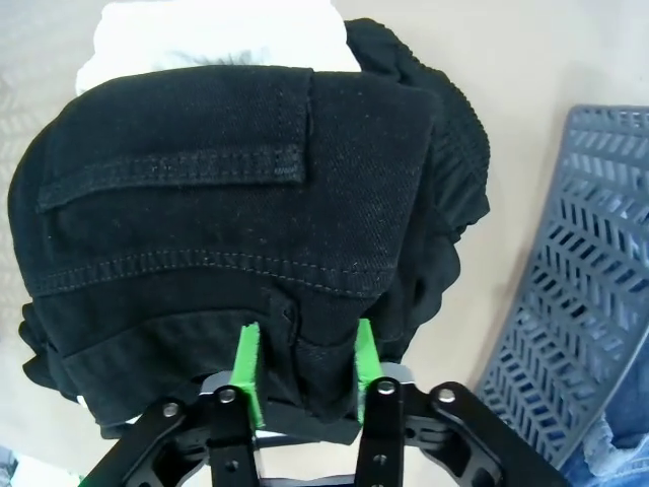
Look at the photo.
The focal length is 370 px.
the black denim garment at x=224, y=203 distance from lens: 4.5 in
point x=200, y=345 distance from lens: 5.8 in
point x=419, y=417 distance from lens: 3.7 in
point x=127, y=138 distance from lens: 4.5 in
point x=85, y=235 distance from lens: 4.9 in
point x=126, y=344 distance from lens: 5.5 in
